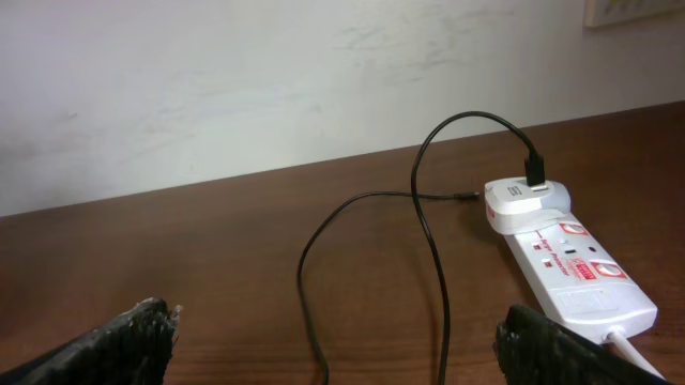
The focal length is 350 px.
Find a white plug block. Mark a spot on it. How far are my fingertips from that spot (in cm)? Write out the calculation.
Where the fingertips would meet: at (338, 319), depth ≈ 9.5 cm
White plug block: at (589, 294), depth ≈ 25.2 cm
Ahead = object depth − fingertip depth = 25.2 − 9.5 = 15.7 cm
Right of the fingertips ≈ 18.3 cm
Down from the fingertips ≈ 4.1 cm
Straight-line distance = √(ahead² + right² + down²) = √(15.7² + 18.3² + 4.1²) = 24.5 cm
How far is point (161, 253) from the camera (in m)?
0.479
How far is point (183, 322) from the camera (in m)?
0.354
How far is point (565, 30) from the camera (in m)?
0.508
